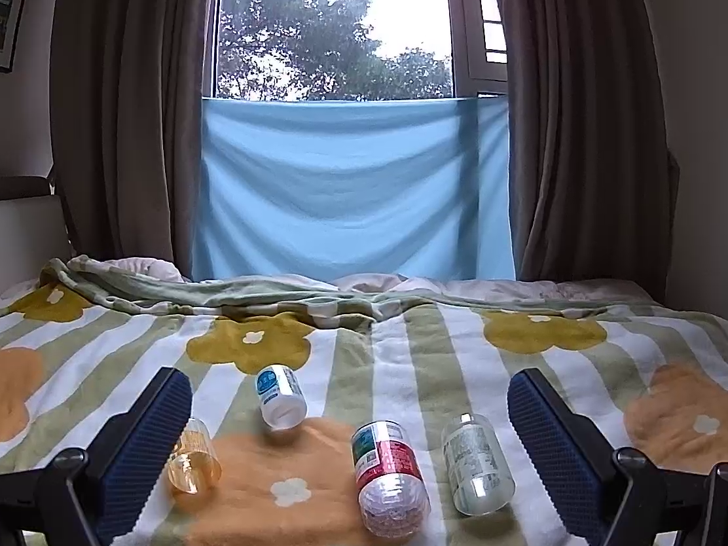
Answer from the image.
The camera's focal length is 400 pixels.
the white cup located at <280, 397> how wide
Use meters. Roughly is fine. around 0.06 m
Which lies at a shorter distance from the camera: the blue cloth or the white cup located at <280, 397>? the white cup
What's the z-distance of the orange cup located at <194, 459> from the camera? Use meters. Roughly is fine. around 0.38 m
